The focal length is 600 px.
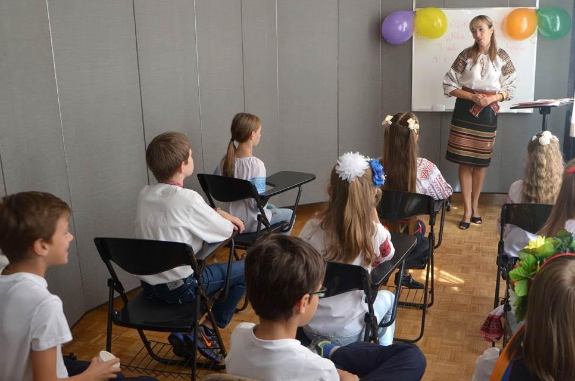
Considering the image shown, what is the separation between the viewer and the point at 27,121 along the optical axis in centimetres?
305

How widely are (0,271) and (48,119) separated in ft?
5.17

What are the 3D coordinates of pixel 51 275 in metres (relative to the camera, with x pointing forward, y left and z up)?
(3.22, 1.24, -0.45)

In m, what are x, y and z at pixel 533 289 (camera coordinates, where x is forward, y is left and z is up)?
(1.45, -0.60, -0.24)

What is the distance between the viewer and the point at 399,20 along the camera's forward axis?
555cm

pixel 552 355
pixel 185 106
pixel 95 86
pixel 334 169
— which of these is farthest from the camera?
pixel 185 106

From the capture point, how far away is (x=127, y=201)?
3.82m

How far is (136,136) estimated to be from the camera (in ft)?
12.7

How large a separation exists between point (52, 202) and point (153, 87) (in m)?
2.25

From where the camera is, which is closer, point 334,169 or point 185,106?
point 334,169

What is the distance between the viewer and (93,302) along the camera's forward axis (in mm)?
3620

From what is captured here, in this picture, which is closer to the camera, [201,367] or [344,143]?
[201,367]

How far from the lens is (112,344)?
3220mm

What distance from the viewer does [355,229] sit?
2360 mm

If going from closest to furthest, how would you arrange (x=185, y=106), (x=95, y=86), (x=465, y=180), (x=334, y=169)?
1. (x=334, y=169)
2. (x=95, y=86)
3. (x=185, y=106)
4. (x=465, y=180)

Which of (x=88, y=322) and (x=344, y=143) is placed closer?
(x=88, y=322)

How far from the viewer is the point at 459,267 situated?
4196 millimetres

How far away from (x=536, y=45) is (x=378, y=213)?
3191 millimetres

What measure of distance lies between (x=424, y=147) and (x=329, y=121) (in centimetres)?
102

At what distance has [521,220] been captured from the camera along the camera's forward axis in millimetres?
2937

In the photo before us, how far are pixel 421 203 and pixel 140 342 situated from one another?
5.48 ft

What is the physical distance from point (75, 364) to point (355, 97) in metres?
4.19

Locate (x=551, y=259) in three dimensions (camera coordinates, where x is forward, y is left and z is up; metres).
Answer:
(1.50, -0.67, -0.17)
